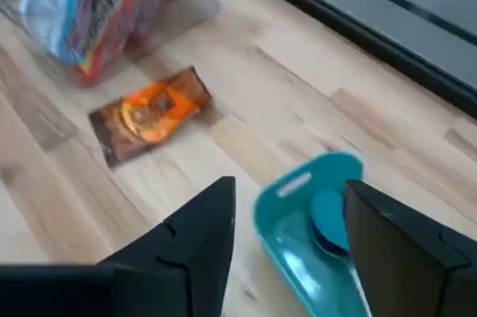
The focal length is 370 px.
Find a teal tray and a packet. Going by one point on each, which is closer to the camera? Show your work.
Teal tray: at (318, 271), depth ~ 29.4 cm
Packet: at (136, 122), depth ~ 37.9 cm
Depths: 29.4 < 37.9
Closer to the camera: teal tray
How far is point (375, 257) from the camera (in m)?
0.083
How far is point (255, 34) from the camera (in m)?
0.472
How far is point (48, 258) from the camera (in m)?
0.299
